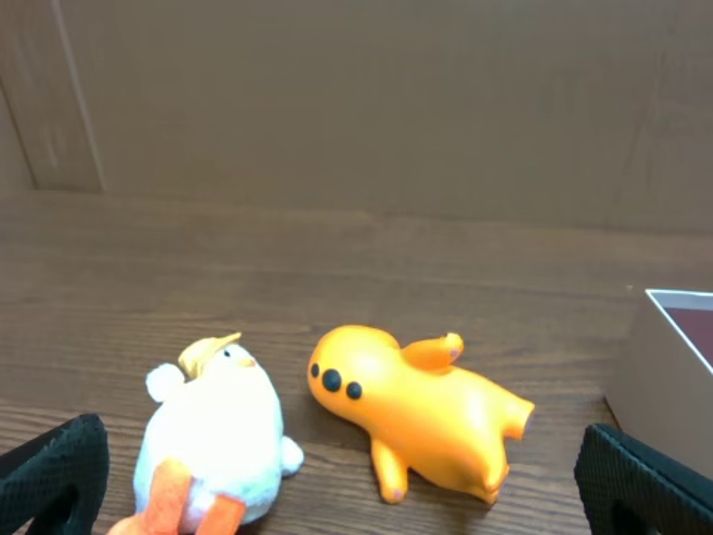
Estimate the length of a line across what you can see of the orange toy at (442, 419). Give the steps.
Actual span ≈ 11.2 cm
Opposite edges: (331, 410), (527, 426)
Span in the image = sqrt((527 - 331)^2 + (426 - 410)^2) = 197 px
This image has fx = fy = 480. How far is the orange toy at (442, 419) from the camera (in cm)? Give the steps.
Distance from the camera = focal length * actual span / span in the image = 480 * 11.2 / 197 = 27.3 cm
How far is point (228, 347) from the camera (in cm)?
31.9
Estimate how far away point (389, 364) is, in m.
0.28
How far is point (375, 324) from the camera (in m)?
0.42
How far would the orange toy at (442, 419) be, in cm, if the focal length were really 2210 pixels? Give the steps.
Distance from the camera = focal length * actual span / span in the image = 2210 * 11.2 / 197 = 125.6 cm
